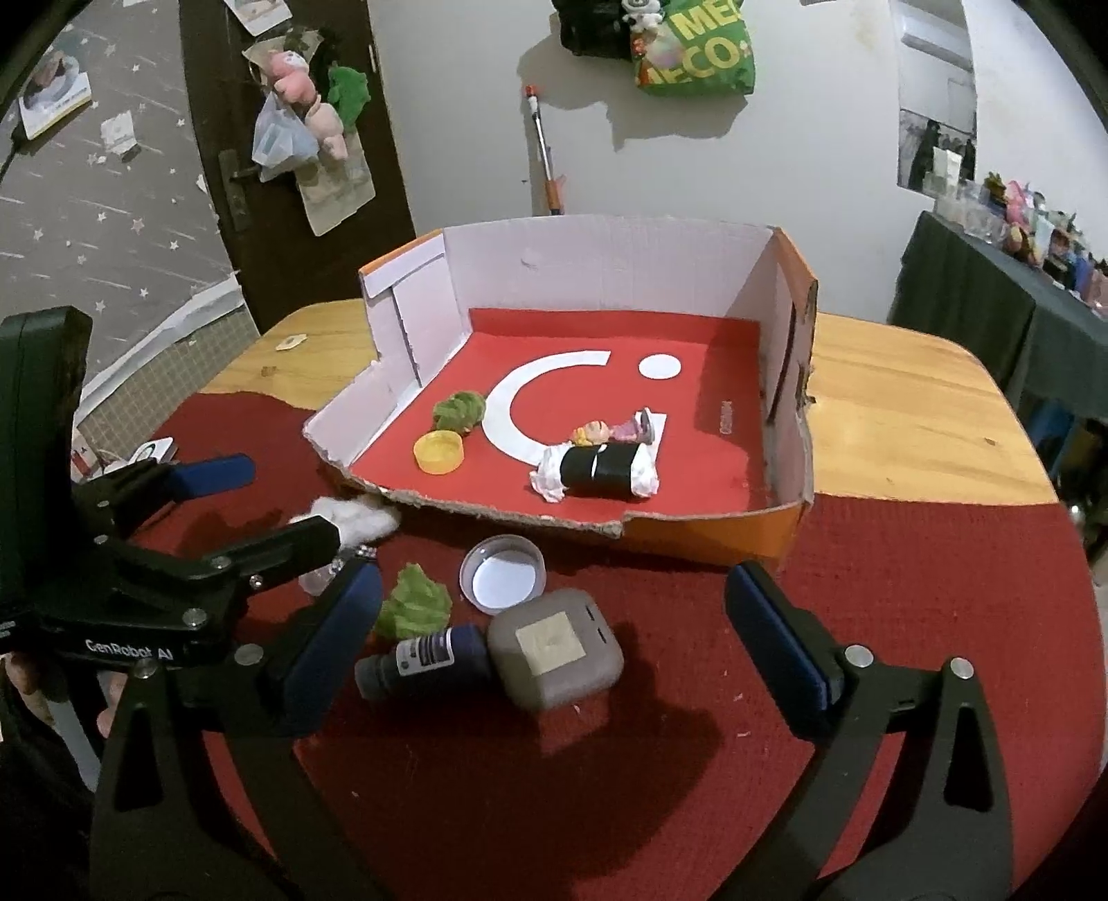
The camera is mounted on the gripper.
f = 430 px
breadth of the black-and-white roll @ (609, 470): 2.5 centimeters
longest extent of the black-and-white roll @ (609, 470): 6.4 centimeters
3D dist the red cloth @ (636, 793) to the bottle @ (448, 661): 9.1 centimeters
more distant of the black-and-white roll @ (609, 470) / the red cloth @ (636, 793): The black-and-white roll
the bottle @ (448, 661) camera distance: 14.7 centimeters
